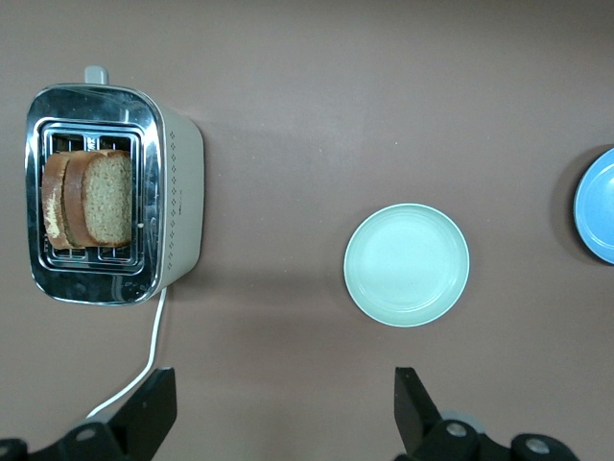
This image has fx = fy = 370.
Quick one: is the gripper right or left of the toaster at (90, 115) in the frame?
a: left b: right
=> b: right
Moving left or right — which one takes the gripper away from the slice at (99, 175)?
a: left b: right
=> b: right
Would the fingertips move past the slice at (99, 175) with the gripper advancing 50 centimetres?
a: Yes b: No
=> a: Yes
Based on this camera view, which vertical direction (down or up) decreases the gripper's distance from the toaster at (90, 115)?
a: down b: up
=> b: up
